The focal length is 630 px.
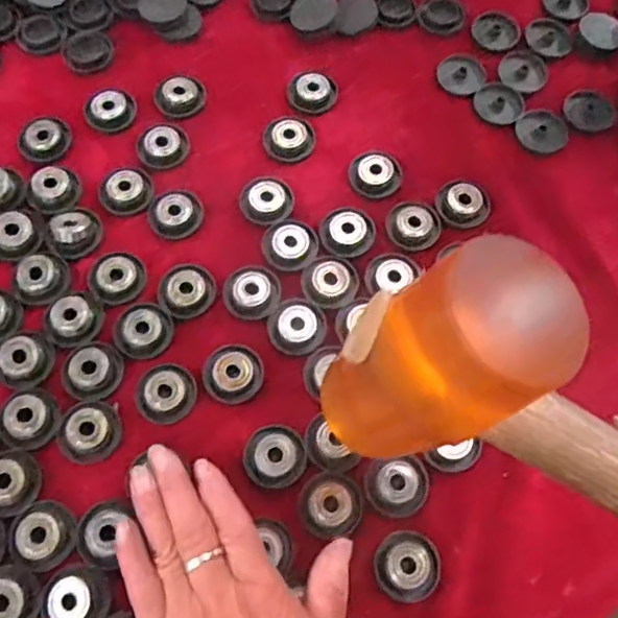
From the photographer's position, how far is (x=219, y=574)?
0.976 ft

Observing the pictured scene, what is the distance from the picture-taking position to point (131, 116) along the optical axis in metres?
0.42

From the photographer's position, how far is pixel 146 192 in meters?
0.40

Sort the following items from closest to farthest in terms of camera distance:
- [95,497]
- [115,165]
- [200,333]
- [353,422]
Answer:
[353,422] → [95,497] → [200,333] → [115,165]

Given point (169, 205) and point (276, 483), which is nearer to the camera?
point (276, 483)

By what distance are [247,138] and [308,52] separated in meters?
0.08

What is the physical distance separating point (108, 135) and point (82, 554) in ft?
0.83

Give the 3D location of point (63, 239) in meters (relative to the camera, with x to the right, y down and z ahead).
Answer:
(-0.145, -0.041, 0.373)

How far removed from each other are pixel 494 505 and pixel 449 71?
0.939 ft

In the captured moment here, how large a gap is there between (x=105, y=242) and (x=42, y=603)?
0.656ft

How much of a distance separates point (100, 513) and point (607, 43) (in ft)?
1.46

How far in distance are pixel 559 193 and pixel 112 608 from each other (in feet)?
1.18

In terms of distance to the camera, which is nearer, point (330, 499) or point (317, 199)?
point (330, 499)

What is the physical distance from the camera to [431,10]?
453 mm

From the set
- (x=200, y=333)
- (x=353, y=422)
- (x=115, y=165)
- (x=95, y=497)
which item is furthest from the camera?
(x=115, y=165)

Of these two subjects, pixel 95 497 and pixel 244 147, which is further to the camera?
pixel 244 147

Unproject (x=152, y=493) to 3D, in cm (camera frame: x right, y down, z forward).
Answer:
(-7.8, 9.2, 31.7)

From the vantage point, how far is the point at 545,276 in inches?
7.75

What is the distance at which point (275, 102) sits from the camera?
42.5cm

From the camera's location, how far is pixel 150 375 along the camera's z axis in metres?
0.35

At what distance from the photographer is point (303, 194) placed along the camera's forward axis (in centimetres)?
39.9

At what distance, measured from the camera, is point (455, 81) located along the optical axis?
1.427 ft

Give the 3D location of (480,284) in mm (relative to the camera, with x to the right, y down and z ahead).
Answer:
(51, -7, 190)
